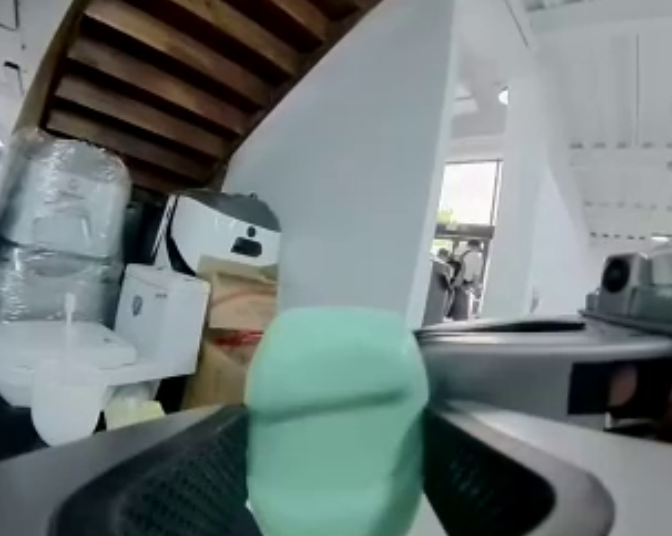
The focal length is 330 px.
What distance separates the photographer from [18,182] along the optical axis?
2.935 ft

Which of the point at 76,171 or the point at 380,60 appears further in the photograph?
the point at 380,60

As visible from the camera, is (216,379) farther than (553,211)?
No

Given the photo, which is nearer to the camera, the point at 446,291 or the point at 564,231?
the point at 446,291

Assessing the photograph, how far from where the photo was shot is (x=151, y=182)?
2.22m

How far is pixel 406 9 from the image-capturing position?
5.008 feet

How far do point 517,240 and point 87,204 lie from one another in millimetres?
2139

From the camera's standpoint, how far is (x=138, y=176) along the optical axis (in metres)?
2.14

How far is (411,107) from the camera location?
1.43 meters

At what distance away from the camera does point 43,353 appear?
2.323 ft

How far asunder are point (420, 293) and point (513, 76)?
1672 millimetres

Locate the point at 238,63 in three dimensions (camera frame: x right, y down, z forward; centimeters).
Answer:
(-58.1, -122.5, 176.7)

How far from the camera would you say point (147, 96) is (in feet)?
5.72

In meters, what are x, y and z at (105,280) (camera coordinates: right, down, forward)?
(-0.905, 0.057, 1.173)

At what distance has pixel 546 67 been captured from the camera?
73.89 inches

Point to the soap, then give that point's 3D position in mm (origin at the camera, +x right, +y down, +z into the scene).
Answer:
(336,433), at (0, 47, 92)

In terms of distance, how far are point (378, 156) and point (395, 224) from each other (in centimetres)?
35.4
